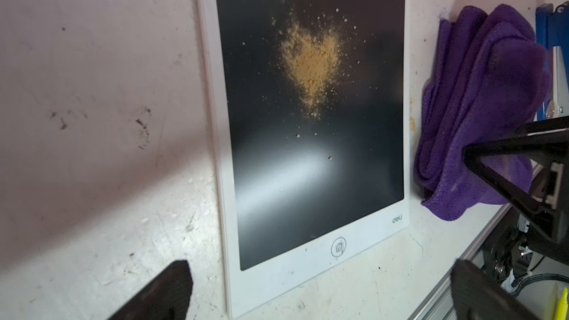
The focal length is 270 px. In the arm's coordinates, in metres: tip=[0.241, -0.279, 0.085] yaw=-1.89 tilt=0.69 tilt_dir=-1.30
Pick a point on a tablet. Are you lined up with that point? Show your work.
Tablet: pixel (307, 178)
Where the gripper would land, going straight down: (246, 206)
Offset right in the image ≈ 0.040 m
Offset up in the image ≈ 0.008 m
Image right, in the arm's axes = (cos(yaw), sin(yaw)) = (cos(-1.89), sin(-1.89)) = (-0.314, -0.949)
Image up, in the arm's axes = (-sin(yaw), cos(yaw)) = (0.949, -0.314)
Move = offset right * image right + offset up * image up = 0.040 * (-0.314, -0.949) + 0.008 * (0.949, -0.314) = (-0.005, -0.040) m
New position = tip + move = (0.241, -0.279) + (-0.005, -0.040) = (0.236, -0.319) m
Length of the move = sqrt((-0.005)^2 + (-0.040)^2) = 0.040 m
Lined up (within 0.02 m)? 0.040 >= 0.02, so no
